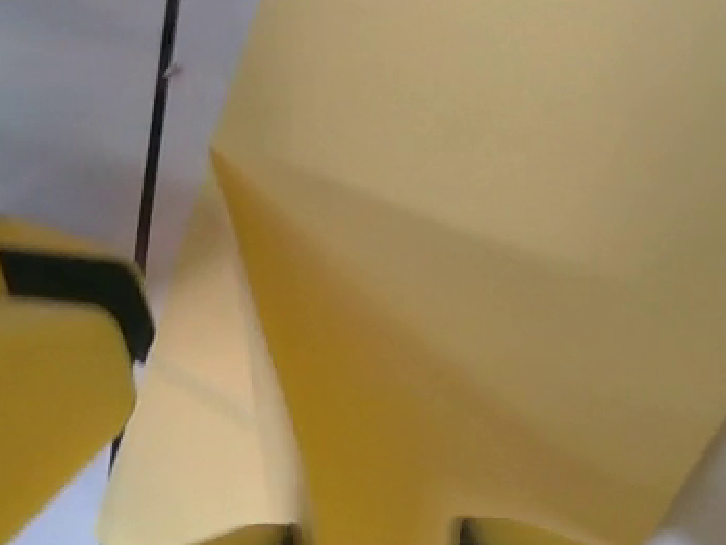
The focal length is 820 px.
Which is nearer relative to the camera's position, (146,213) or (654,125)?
(654,125)

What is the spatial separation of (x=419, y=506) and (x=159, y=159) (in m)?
0.082

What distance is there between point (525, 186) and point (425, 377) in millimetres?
32

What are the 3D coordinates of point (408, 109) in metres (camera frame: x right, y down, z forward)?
(0.007, -0.024, 0.120)

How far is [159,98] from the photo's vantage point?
156 millimetres

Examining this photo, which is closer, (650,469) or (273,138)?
(650,469)

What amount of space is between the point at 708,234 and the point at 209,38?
0.303ft

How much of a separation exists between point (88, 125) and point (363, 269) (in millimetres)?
78

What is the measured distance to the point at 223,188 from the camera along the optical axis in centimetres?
14.6

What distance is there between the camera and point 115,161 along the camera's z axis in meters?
0.166

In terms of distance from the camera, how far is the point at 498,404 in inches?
4.49

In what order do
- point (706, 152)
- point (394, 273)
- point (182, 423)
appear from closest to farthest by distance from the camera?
point (706, 152), point (394, 273), point (182, 423)

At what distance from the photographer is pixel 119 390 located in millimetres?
107

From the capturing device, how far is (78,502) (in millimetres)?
185

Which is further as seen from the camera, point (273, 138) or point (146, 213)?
point (146, 213)

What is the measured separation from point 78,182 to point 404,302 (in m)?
0.089

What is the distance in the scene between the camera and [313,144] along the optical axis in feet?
0.433

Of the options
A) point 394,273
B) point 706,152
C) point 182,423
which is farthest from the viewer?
point 182,423

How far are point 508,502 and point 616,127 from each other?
0.052 m

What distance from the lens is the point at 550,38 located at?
105 millimetres

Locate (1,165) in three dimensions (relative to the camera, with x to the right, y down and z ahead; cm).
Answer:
(-8.7, -2.6, 19.6)

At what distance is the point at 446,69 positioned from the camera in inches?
4.53

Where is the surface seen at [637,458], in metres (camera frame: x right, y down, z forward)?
(0.034, 0.023, 0.102)
